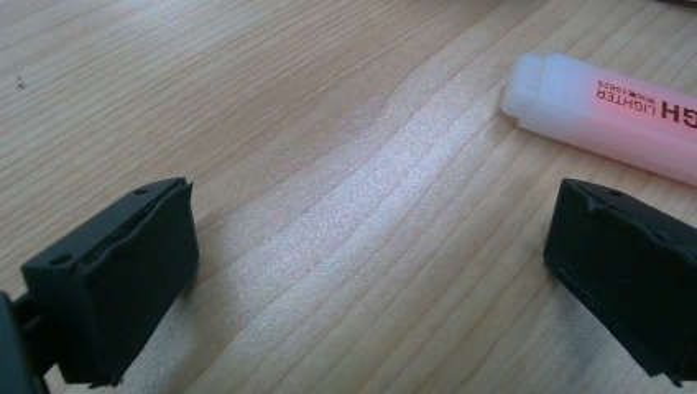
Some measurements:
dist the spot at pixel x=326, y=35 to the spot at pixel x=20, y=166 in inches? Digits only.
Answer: 4.1
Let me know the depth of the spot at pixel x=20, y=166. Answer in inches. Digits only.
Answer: 4.1
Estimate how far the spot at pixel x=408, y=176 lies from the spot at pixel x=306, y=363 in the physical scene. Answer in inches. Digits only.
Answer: 2.3
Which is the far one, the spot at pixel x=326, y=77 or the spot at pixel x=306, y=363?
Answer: spot at pixel x=326, y=77
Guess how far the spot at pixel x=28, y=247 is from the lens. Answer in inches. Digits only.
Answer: 3.8
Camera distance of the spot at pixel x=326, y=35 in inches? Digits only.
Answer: 5.0
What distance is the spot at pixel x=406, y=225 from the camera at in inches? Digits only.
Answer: 3.9
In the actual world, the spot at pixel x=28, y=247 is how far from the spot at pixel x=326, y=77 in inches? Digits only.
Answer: 3.9
